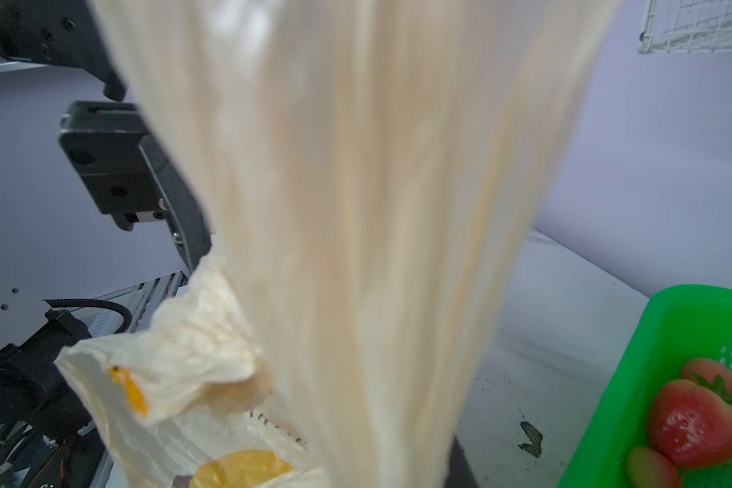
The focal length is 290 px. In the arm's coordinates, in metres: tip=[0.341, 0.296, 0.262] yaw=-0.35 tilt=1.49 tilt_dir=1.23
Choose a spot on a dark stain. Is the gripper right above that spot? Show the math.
Dark stain: at (532, 436)
Where the gripper would land: below the image
Error right in the image: about 0.112 m
Error up in the image: about 0.106 m
Image right, in the arm's axes = (cos(yaw), sin(yaw)) = (cos(-0.35), sin(-0.35)) = (0.939, -0.343)
Image up, in the arm's axes = (-sin(yaw), cos(yaw)) = (0.343, 0.939)
Move = error right * image right + error up * image up = 0.112 * (0.939, -0.343) + 0.106 * (0.343, 0.939) = (0.142, 0.061) m
Goal = tip + move = (0.341, 0.296) + (0.142, 0.061) = (0.483, 0.357) m
Length of the move = sqrt(0.142^2 + 0.061^2) = 0.155 m
Lined up (within 0.02 m)? 0.155 >= 0.02, so no
